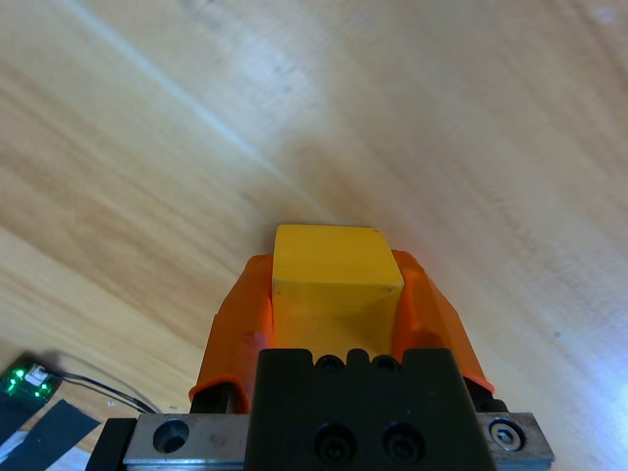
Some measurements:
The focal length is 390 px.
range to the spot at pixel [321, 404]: 7 centimetres
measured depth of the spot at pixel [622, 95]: 12 centimetres
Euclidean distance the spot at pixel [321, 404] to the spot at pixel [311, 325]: 5 centimetres
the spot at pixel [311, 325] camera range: 12 centimetres
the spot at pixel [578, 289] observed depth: 16 centimetres
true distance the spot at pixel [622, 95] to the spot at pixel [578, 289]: 8 centimetres
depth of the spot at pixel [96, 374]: 19 centimetres
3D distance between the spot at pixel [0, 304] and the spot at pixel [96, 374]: 5 centimetres
